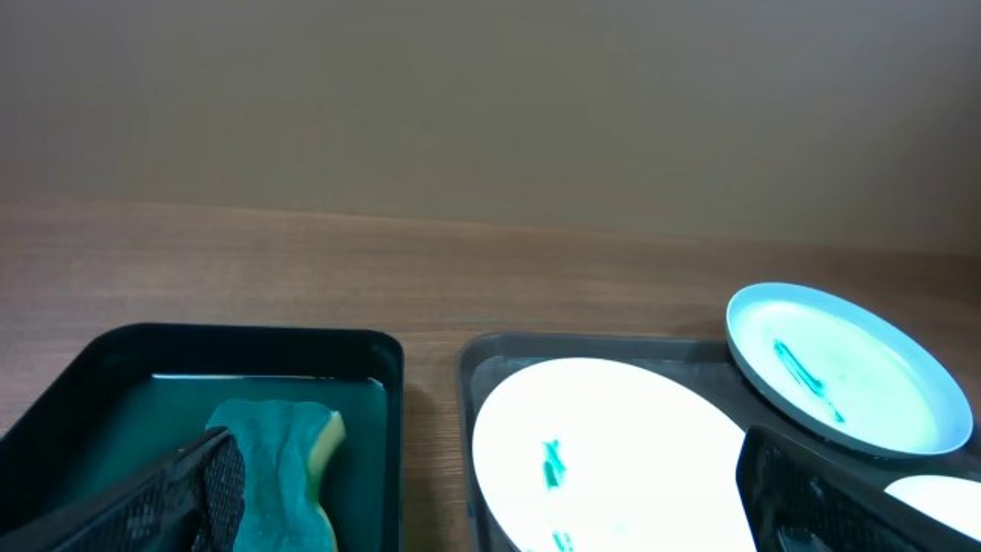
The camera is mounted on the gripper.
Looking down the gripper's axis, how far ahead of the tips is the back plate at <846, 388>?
25.3 centimeters.
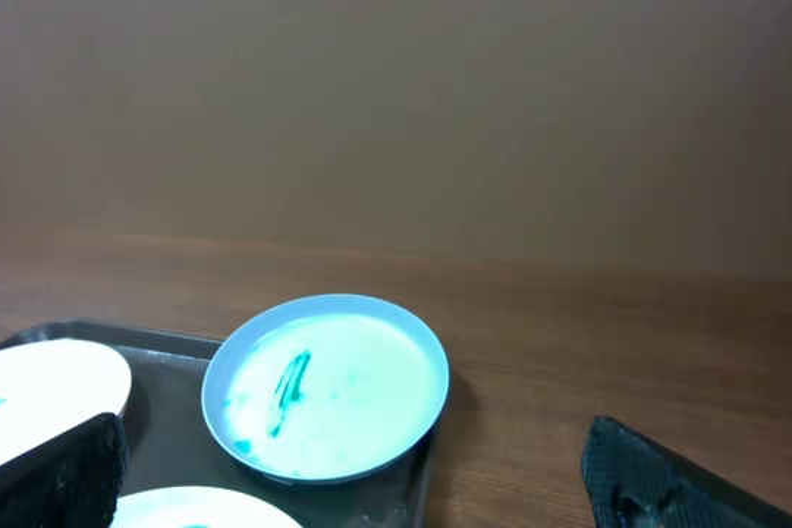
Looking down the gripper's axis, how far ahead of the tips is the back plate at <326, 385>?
22.4 centimeters.
